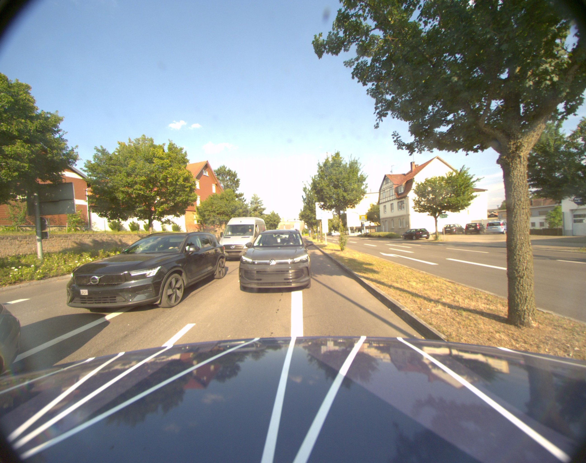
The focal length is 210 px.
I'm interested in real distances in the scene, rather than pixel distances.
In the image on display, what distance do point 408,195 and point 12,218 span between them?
42935 millimetres

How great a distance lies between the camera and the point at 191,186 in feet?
54.5

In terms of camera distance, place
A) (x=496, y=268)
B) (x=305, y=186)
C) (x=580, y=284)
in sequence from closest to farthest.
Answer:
(x=580, y=284)
(x=496, y=268)
(x=305, y=186)

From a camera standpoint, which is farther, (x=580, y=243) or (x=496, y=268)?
(x=580, y=243)

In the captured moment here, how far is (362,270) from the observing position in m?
7.66

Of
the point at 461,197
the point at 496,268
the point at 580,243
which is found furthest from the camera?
the point at 461,197

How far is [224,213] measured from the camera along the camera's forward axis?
24.5 metres

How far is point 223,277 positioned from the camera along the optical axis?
726cm

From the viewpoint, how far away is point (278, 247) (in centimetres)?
652

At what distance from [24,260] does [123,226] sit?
1722 cm

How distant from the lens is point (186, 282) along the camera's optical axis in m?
4.95

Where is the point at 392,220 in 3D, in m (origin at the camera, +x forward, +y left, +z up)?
(38.77, -18.54, 2.42)

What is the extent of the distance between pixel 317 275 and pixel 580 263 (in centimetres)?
1080

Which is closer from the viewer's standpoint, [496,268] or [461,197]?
[496,268]

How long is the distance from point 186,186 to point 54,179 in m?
7.17

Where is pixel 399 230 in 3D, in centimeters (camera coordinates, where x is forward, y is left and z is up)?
(3627, -1850, 54)

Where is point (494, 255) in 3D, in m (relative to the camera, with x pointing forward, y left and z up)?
(11.27, -10.99, -1.19)

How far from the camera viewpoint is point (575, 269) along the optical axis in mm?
7288

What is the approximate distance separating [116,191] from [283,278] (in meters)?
14.4

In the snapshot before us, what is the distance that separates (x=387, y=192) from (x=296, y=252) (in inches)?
1549

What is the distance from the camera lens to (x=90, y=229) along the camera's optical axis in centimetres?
2091

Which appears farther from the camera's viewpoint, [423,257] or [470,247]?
[470,247]

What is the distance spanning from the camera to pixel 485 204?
6783 centimetres
